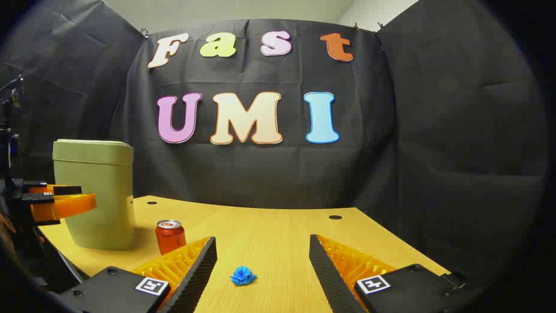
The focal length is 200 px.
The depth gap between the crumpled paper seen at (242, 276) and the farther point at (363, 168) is 579 millimetres.
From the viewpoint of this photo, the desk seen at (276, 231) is 574 millimetres away.
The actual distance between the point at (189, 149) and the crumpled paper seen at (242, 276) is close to 798 millimetres.
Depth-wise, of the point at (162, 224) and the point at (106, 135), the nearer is the point at (162, 224).
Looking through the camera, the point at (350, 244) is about 465 millimetres away.
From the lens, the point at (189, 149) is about 919 millimetres away.
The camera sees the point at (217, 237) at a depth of 493 millimetres.
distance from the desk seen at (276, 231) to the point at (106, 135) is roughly 1299 millimetres
